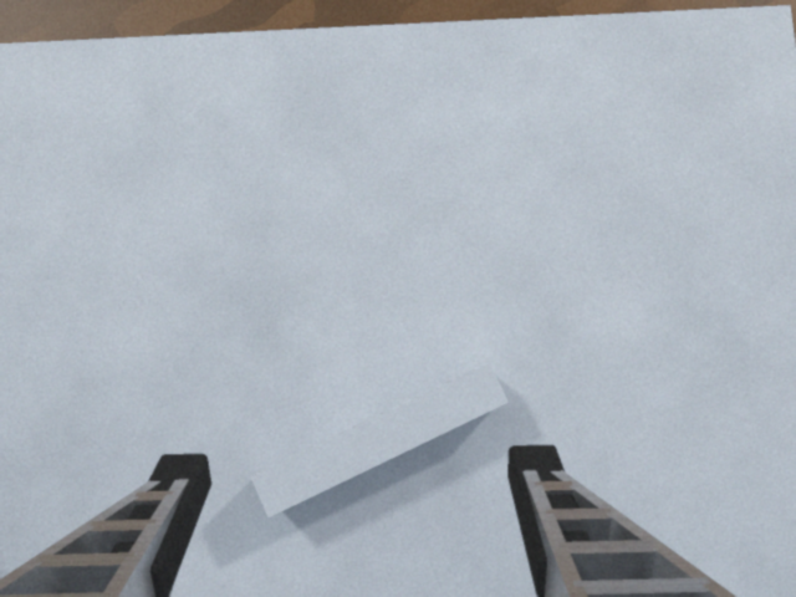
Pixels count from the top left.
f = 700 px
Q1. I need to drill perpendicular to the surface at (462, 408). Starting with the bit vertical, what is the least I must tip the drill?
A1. 0 degrees

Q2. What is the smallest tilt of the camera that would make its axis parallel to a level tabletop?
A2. 83 degrees

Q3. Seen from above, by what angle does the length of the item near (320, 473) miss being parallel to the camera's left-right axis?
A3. 25 degrees

